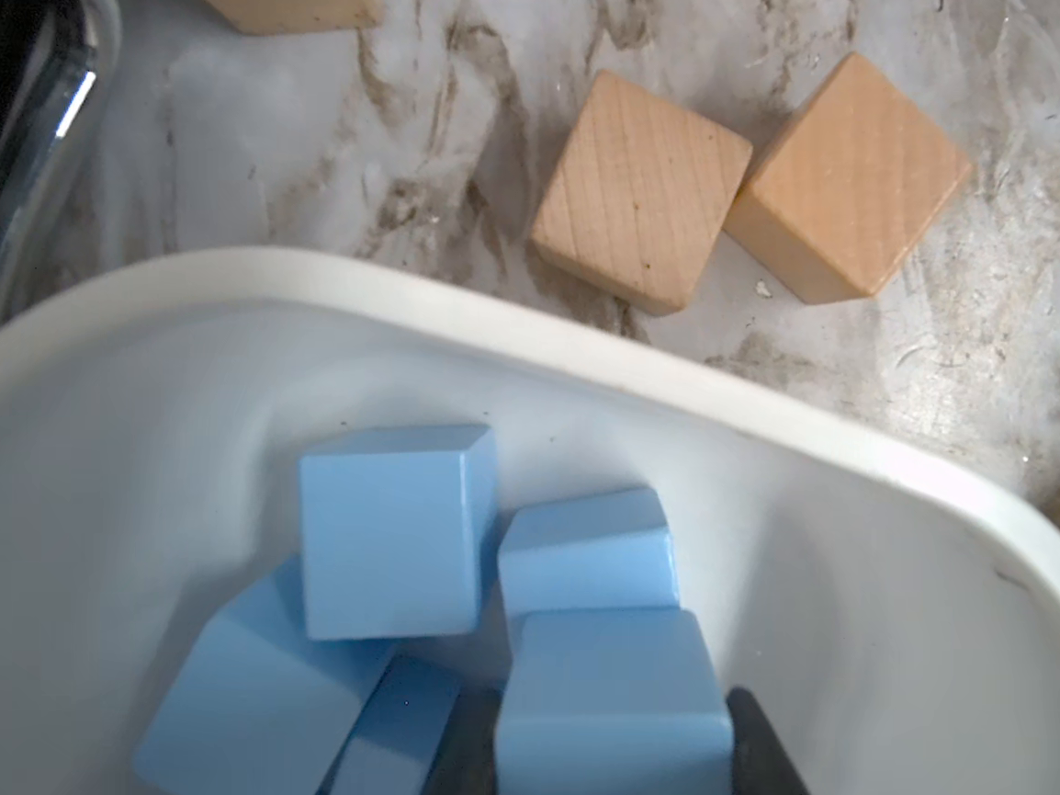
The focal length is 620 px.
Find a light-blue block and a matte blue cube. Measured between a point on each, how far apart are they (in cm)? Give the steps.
Light-blue block: pixel (614, 733), depth ≈ 8.0 cm
Matte blue cube: pixel (265, 699), depth ≈ 10.3 cm
Offset across the image ≈ 5.9 cm
Depth offset = 10.3 - 8.0 = 2.3 cm
Straight-line distance = √(offset across the image² + depth offset²) = √(5.9² + 2.3²) = 6.3 cm
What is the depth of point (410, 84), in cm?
13.1
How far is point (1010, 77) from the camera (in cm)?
13.7
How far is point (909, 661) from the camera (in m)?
0.12
